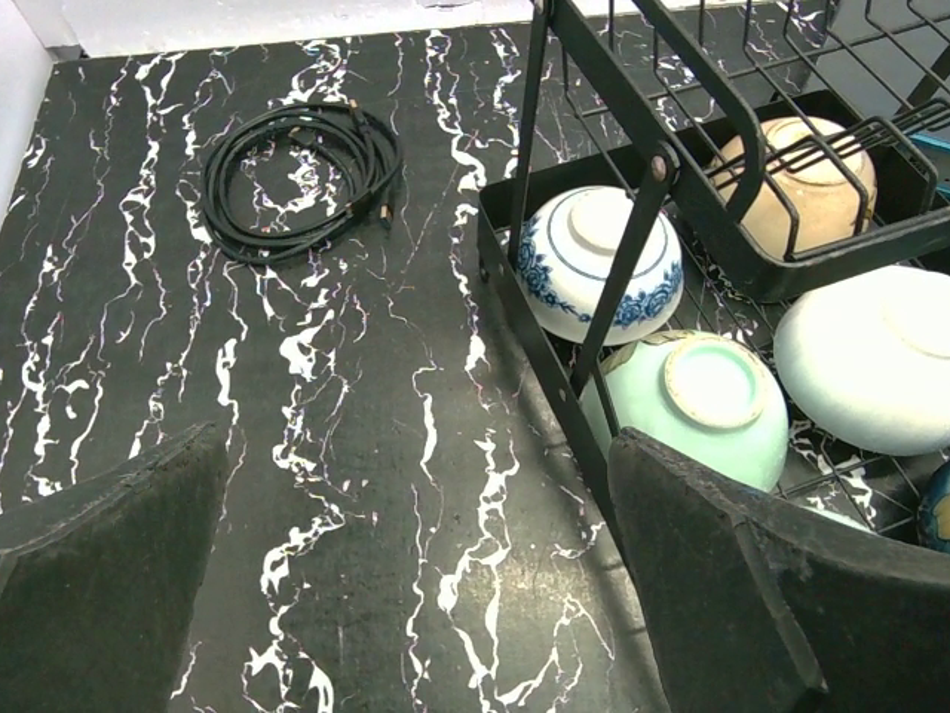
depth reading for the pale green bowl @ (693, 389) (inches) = 13.3
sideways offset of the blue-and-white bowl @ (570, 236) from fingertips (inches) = right by 3.6
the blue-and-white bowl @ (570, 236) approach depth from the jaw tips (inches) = 9.2
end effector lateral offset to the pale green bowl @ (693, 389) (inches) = right by 5.6
